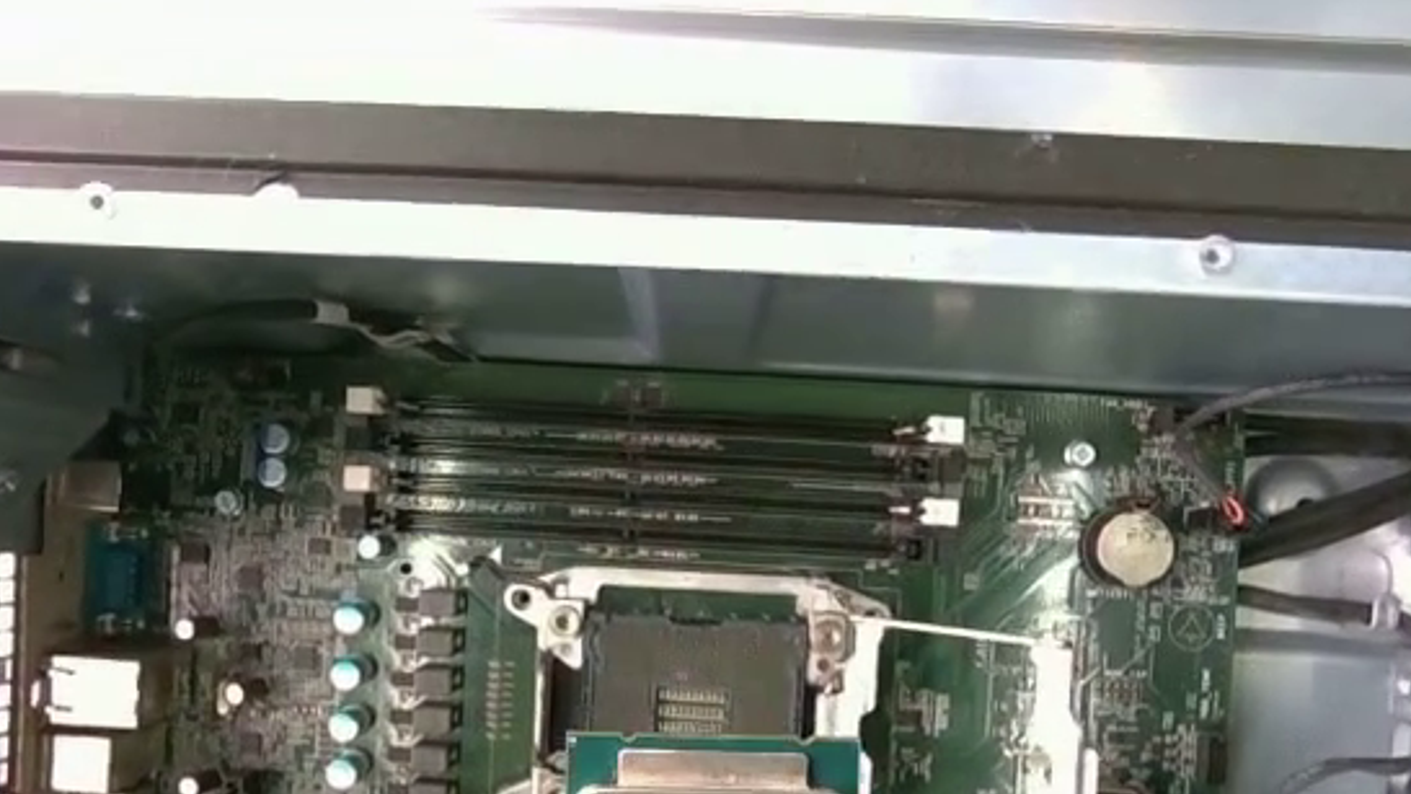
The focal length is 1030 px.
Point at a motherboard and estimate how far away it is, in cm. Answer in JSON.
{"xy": [409, 572], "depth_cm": 28.0}
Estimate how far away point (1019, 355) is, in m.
0.23
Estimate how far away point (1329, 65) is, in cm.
28.7
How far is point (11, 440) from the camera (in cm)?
21.0
